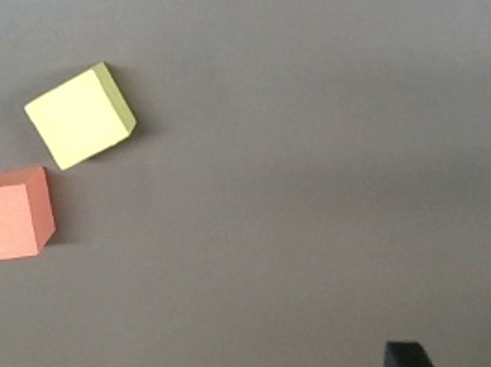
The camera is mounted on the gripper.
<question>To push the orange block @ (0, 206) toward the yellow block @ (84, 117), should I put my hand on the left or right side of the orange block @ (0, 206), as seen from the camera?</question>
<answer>left</answer>
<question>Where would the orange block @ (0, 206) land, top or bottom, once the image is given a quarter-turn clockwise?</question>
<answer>top</answer>
